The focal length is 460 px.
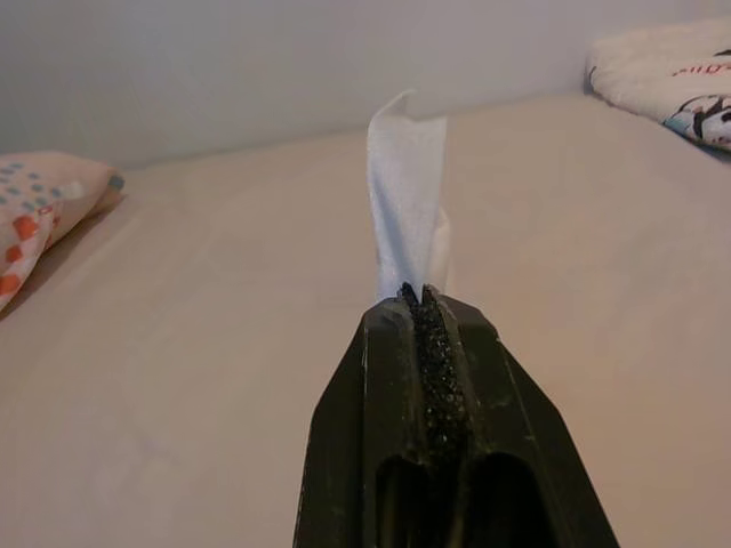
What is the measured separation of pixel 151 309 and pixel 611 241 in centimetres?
44.7

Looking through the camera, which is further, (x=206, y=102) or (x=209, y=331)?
(x=206, y=102)

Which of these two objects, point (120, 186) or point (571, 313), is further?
point (120, 186)

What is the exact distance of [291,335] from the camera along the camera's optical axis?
1.259 ft

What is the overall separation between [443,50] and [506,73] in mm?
131

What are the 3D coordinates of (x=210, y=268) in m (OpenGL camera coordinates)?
(-0.174, 0.000, -0.527)

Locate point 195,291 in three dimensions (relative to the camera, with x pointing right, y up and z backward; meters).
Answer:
(-0.176, -0.023, -0.486)

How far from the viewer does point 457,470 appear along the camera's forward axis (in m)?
0.060

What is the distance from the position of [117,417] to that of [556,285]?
353 millimetres

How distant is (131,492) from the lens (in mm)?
283

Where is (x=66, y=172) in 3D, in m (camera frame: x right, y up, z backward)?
(-0.435, 0.141, -0.679)

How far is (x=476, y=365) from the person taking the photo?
6.9 centimetres

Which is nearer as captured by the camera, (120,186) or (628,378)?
(628,378)

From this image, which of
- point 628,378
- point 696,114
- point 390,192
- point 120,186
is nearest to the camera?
point 390,192

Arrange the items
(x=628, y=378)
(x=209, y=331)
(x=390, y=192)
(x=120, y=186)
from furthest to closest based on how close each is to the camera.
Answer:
1. (x=120, y=186)
2. (x=209, y=331)
3. (x=628, y=378)
4. (x=390, y=192)

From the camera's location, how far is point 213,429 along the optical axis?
1.013 ft

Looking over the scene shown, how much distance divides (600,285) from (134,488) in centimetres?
35.7

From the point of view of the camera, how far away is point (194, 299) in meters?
0.471

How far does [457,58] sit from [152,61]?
0.590 meters

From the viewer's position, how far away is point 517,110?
84.5 cm

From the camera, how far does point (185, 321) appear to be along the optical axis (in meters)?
0.440

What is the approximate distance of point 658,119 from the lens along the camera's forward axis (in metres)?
0.650

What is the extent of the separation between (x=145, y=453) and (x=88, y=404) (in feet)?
0.309
